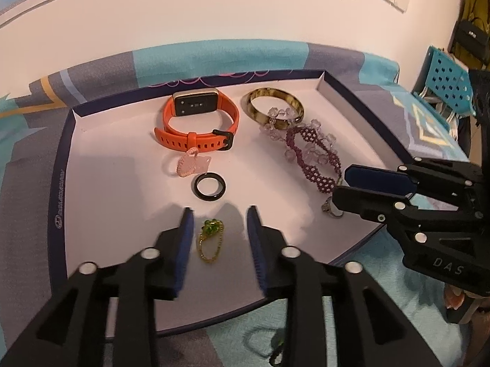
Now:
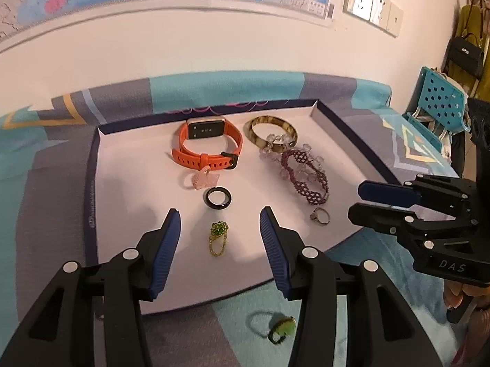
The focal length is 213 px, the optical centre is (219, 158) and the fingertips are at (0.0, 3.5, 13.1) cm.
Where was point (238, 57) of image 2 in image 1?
[233, 24]
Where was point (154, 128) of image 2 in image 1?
[137, 106]
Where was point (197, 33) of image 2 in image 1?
out of view
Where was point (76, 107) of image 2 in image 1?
[54, 90]
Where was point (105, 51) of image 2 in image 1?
[83, 26]
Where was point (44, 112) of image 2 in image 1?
[22, 99]
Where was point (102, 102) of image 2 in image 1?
[81, 82]
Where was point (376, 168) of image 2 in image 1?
[392, 149]
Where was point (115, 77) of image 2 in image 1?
[95, 55]
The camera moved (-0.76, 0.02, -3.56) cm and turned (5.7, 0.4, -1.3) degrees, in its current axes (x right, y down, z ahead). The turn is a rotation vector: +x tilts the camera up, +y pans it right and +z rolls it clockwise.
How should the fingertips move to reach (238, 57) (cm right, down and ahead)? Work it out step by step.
Match in image 1: (233, 24)
Lens distortion: too large to triangulate
Depth by eye ≈ 28.8 cm
Right of the camera ≈ 2.9 cm
Down from the camera ≈ -15.0 cm
Offset = (right, down, depth) − fingertips = (2.9, -15.0, 28.8) − (0.0, 3.5, 13.1) = (2.9, -18.5, 15.7) cm
Is that point where the fingertips would close? no
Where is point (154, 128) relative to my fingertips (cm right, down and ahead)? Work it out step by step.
Match in image 1: (137, 106)
Lens distortion: too large to triangulate
Depth by eye ≈ 22.3 cm
Right of the camera ≈ -7.0 cm
Down from the camera ≈ -3.3 cm
Offset = (right, down, depth) − fingertips = (-7.0, -3.3, 22.3) − (0.0, 3.5, 13.1) = (-7.0, -6.8, 9.2) cm
Is that point where the fingertips would close? no
